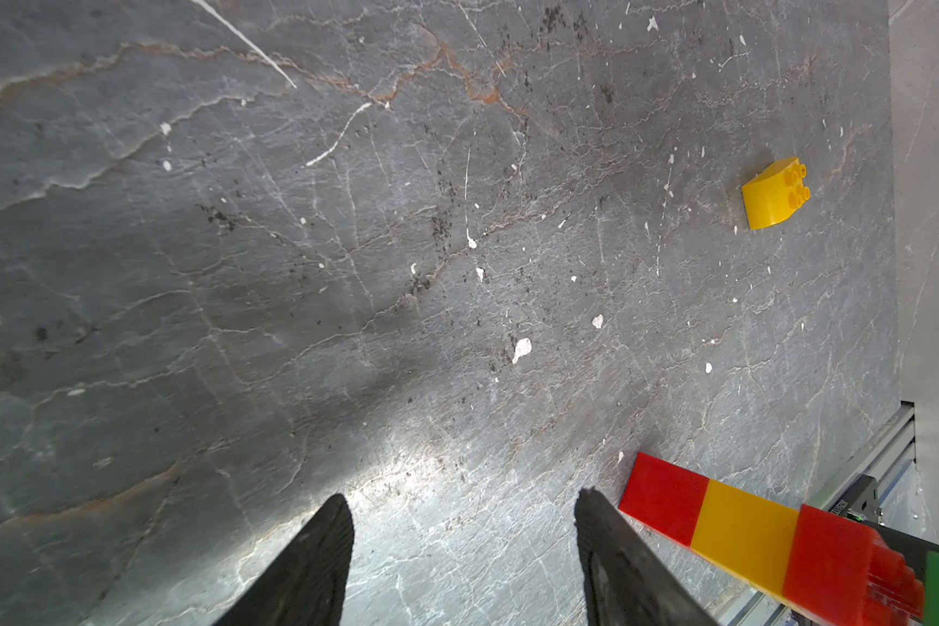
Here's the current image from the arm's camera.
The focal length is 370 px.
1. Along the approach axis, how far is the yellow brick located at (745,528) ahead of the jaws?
0.037 m
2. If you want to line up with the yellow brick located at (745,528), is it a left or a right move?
right
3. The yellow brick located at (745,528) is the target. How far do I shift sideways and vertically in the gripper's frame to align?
right: 0.118 m and down: 0.058 m
